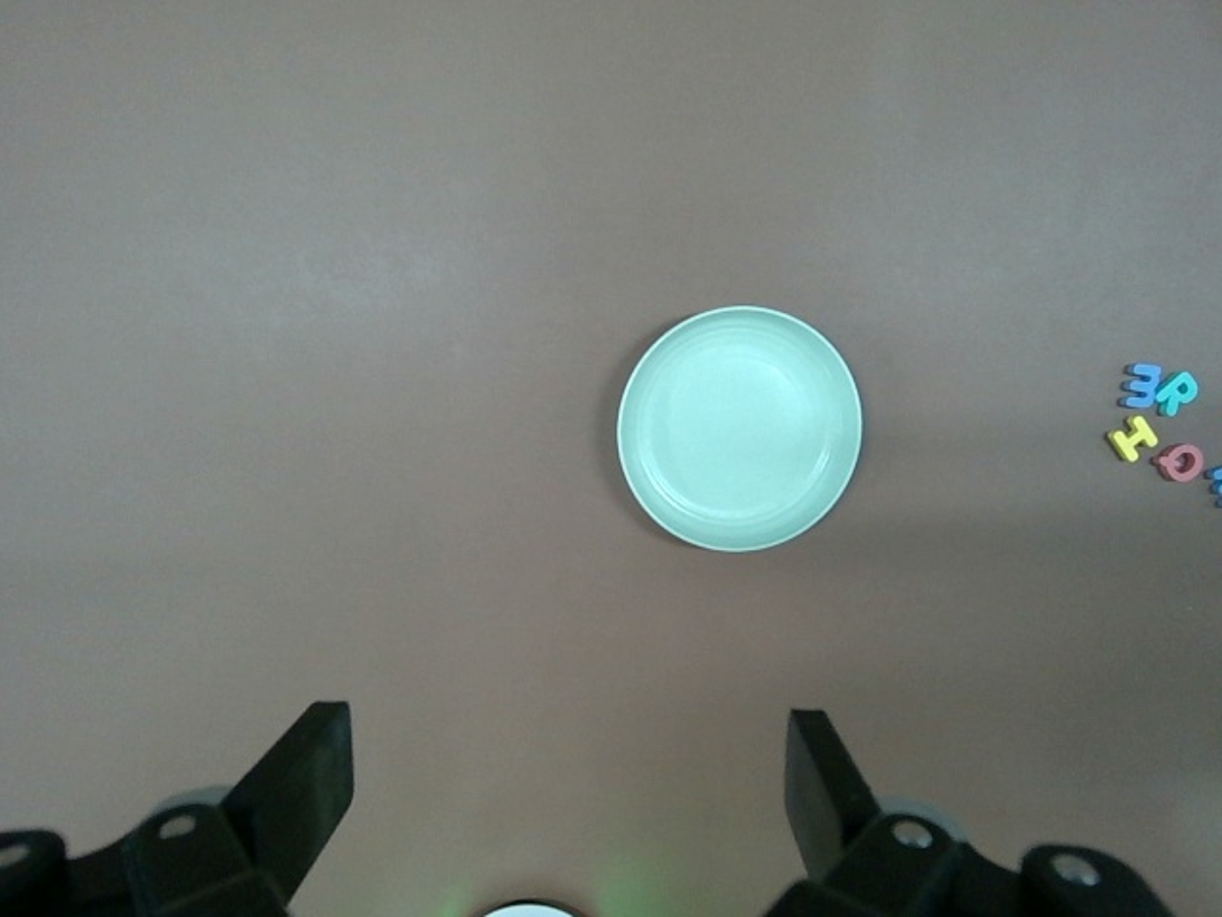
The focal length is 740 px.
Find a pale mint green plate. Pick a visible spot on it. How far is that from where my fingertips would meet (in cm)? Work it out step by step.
Where the fingertips would meet: at (570, 746), depth ≈ 16.4 cm
Pale mint green plate: at (739, 409), depth ≈ 61.6 cm
Ahead = object depth − fingertip depth = 61.6 − 16.4 = 45.2 cm
Right of the fingertips ≈ 11.2 cm
Down from the fingertips ≈ -11.0 cm
Straight-line distance = √(ahead² + right² + down²) = √(45.2² + 11.2² + (-11.0)²) = 47.8 cm
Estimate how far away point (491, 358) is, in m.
0.61
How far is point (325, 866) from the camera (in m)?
0.68
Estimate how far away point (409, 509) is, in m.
0.62
